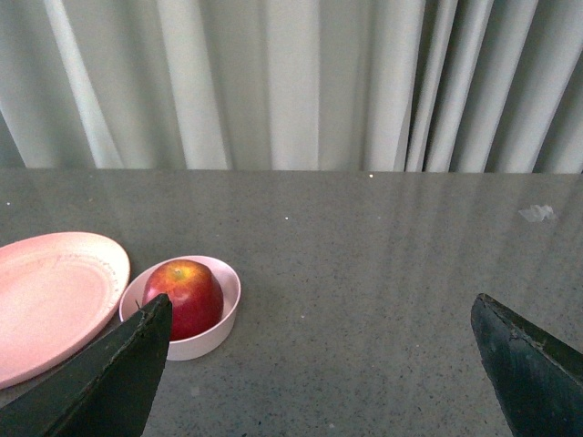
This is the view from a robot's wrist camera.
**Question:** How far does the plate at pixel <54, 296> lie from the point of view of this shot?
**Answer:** 0.427 meters.

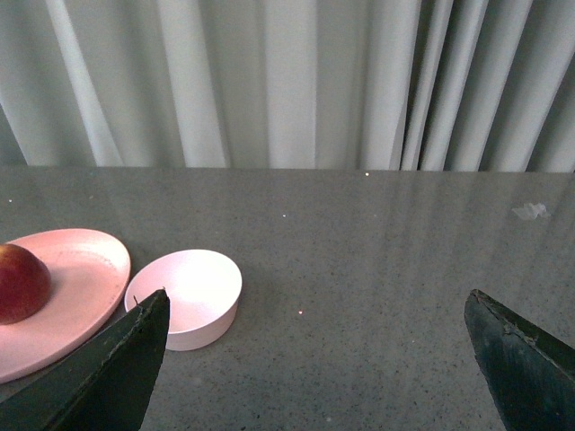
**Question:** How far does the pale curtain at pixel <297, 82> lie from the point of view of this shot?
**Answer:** 0.621 meters.

